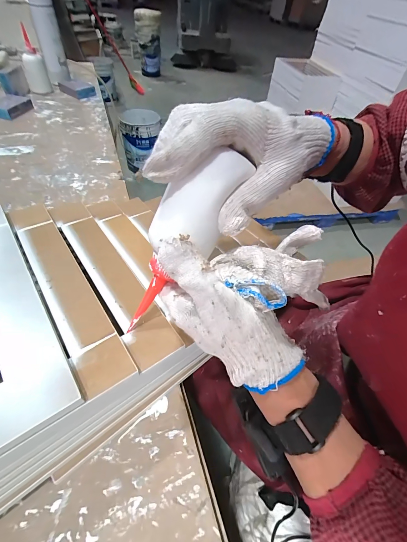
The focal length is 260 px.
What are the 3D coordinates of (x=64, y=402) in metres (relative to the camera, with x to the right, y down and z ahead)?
(-0.097, 0.091, 0.181)

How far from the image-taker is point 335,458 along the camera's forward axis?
17.5cm

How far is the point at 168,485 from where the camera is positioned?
0.244 m

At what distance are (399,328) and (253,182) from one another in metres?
0.134

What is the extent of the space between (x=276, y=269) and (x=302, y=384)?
0.288ft

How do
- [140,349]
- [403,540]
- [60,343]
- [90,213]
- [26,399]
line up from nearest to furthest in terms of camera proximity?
[403,540]
[26,399]
[60,343]
[140,349]
[90,213]

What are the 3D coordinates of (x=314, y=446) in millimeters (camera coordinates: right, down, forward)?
(75, 118, 175)

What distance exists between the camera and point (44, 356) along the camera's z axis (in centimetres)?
20.0

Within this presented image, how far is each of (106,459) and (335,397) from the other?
0.219 metres

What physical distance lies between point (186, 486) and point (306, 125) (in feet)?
1.103

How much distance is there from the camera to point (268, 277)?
8.27 inches

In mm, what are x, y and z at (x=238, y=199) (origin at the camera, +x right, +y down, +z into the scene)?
(25, -52, 191)

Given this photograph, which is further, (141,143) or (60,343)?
(141,143)

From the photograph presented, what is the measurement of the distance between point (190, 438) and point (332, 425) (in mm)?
150

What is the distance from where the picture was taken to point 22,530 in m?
0.217

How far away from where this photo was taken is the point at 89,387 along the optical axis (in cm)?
19.9

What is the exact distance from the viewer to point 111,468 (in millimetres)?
248

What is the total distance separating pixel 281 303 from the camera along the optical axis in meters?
0.187

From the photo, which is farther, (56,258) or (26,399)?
(56,258)

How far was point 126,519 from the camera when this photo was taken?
22.6cm

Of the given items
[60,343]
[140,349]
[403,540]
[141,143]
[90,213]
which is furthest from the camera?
[141,143]

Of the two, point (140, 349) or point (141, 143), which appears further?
point (141, 143)

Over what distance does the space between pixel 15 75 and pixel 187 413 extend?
103.8 cm
